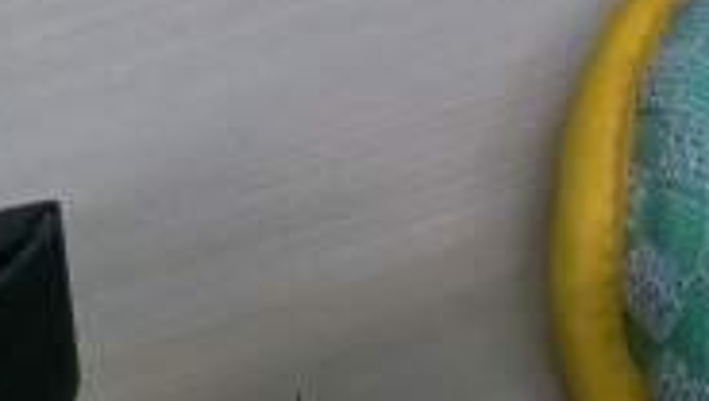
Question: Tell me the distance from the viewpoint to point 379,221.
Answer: About 148 millimetres.

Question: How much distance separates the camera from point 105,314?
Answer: About 144 millimetres.

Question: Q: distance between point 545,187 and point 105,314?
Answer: About 80 millimetres.

